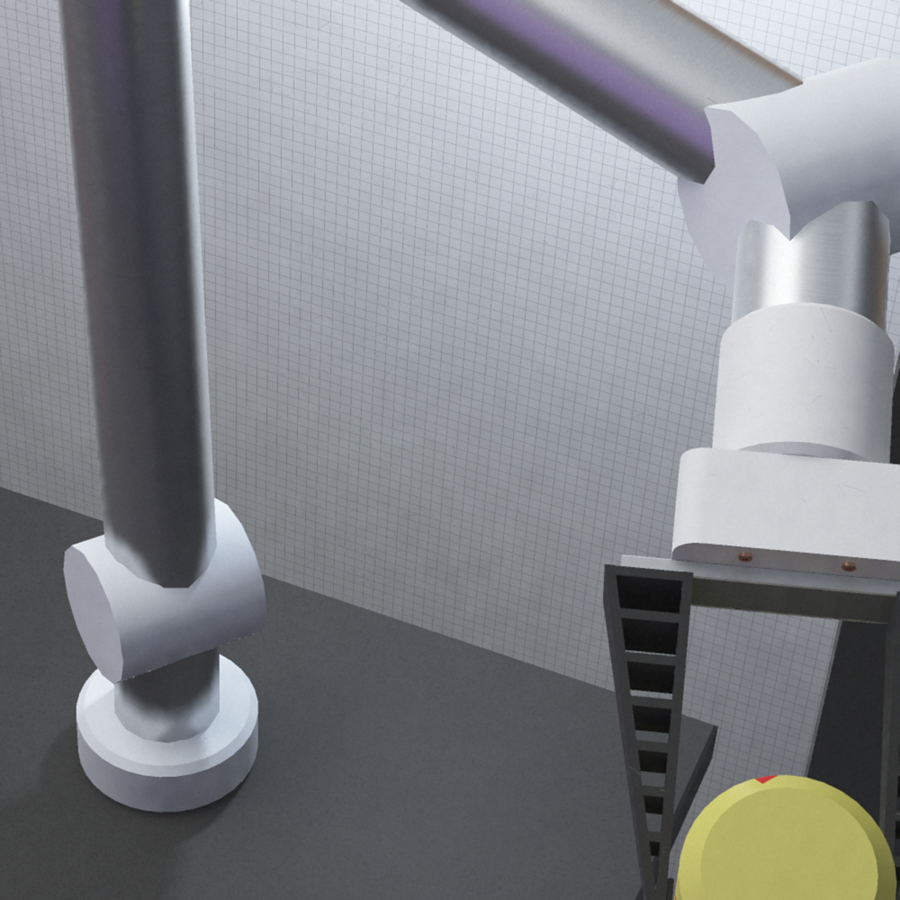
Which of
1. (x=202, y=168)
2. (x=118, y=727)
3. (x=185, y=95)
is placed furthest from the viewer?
(x=202, y=168)

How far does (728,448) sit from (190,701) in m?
0.487

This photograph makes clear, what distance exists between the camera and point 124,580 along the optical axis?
4.000 feet

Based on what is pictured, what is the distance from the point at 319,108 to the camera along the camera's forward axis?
5.429 ft

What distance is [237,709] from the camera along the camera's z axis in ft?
4.310

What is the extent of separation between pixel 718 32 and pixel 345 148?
0.758 metres

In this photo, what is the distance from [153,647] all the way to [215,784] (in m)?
0.107

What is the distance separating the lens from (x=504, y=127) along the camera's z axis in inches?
63.26

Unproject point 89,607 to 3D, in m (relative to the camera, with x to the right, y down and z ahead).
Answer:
(-0.176, 0.077, 1.246)

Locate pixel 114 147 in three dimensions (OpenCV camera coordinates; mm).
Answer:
(-142, -128, 1077)

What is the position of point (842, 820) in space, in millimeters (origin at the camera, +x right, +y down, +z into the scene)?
(115, 108, 744)

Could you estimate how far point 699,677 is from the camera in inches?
72.39

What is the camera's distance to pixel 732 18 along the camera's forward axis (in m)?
1.495

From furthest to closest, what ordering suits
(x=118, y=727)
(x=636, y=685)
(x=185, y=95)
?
(x=118, y=727) > (x=185, y=95) > (x=636, y=685)

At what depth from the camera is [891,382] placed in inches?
34.80

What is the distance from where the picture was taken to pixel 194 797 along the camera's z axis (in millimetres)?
1298

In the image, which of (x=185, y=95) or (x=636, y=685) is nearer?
(x=636, y=685)

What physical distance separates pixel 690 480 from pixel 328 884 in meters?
0.492

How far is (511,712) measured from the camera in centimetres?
137.1

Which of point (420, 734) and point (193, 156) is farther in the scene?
point (420, 734)

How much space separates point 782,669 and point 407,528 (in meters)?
0.290

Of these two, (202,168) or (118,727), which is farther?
(202,168)

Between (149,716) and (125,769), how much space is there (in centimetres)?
3.0
